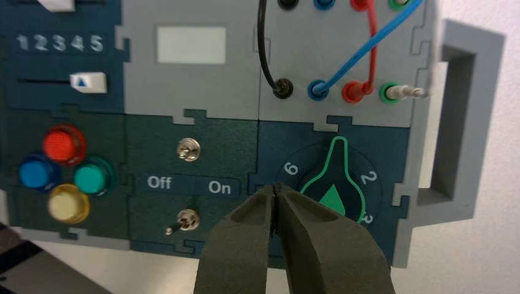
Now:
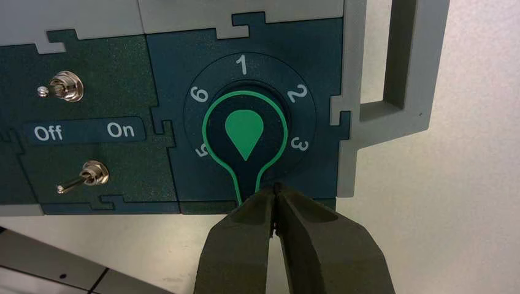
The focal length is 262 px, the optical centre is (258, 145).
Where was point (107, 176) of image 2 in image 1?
[197, 224]
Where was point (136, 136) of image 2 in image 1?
[231, 194]
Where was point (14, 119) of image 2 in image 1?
[136, 168]
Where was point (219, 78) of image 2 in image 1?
[309, 158]
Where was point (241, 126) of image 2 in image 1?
[330, 200]
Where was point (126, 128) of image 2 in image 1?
[225, 187]
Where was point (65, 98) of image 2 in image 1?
[185, 158]
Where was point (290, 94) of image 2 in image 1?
[363, 177]
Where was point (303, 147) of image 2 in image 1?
[368, 220]
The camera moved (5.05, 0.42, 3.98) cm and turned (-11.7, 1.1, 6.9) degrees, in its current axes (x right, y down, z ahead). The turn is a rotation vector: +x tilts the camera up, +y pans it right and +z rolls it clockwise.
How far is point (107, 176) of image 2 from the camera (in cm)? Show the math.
Match in image 1: (197, 224)
Lens distortion: small
With the camera's turn undone = (197, 224) rotated by (11.7, -1.1, -6.9) degrees = (201, 175)
Parallax in x = 201 - 107 = 94 px
Pixels from centre = 201 - 258 = -57 px
Depth = (focal length × move right - pixels from centre × move ahead) / parallax = (262 × 5.05 - (-57) × 3.98) / 94 = (1323.1 - (-226.86)) / 94 = 1549.96 / 94 = 16.5 cm
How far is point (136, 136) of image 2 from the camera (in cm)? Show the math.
Match in image 1: (231, 194)
Lens distortion: small
With the camera's turn undone = (231, 194) rotated by (11.7, -1.1, -6.9) degrees = (229, 143)
Parallax in x = 229 - 136 = 93 px
Pixels from centre = 229 - 258 = -29 px
Depth = (focal length × move right - pixels from centre × move ahead) / parallax = (262 × 5.05 - (-29) × 3.98) / 93 = (1323.1 - (-115.42)) / 93 = 1438.52 / 93 = 15.5 cm
